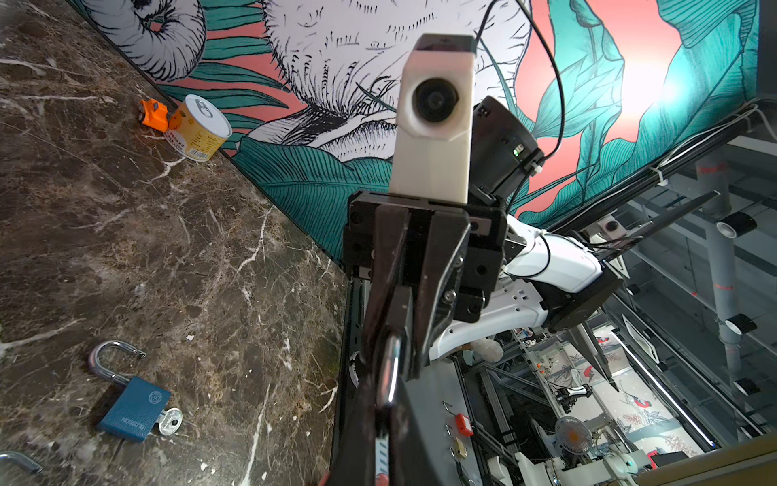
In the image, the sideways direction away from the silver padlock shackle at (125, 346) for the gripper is right.
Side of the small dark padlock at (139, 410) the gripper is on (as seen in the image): right
